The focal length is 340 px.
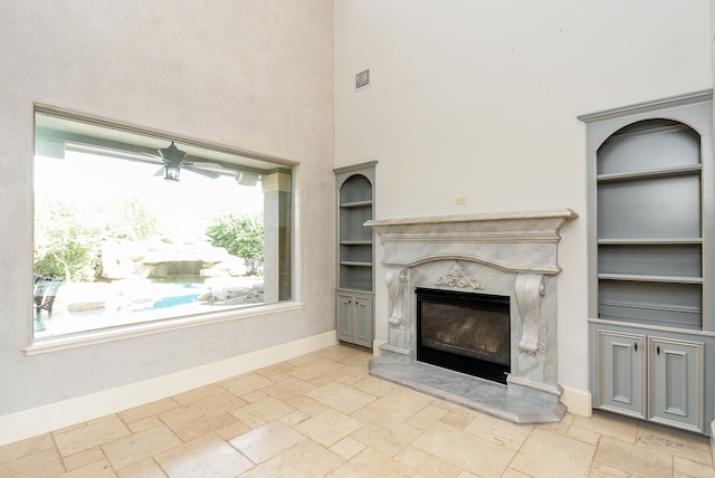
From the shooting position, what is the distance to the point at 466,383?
3154 mm

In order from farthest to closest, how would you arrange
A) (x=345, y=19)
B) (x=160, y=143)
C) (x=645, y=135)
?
(x=345, y=19) → (x=160, y=143) → (x=645, y=135)

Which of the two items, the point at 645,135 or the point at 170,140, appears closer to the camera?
the point at 645,135

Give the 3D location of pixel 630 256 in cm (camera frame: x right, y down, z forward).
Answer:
(216, 14, 271)

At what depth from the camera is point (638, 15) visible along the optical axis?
252 cm

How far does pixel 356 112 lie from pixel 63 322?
3.64 meters

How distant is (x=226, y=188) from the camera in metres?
3.78

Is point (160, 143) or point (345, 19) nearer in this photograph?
point (160, 143)

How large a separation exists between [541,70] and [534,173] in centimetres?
88

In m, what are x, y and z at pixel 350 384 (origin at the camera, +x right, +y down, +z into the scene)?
(-0.07, 1.41, 3.32)

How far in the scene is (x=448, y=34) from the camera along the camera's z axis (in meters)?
3.53

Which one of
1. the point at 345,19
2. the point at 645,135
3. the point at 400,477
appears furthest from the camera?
the point at 345,19

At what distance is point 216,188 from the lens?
3.70 metres

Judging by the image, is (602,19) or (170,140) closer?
(602,19)

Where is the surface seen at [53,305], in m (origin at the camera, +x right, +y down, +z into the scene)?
(-2.36, 0.52, 2.66)

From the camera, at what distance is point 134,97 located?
2896mm

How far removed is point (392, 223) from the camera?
3717 mm

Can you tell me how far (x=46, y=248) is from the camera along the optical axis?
2.64m

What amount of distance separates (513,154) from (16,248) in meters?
3.94

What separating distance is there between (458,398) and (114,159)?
11.9ft

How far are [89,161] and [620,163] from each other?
434 centimetres

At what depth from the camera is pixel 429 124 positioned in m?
3.66

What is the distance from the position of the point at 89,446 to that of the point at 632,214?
4.30 m
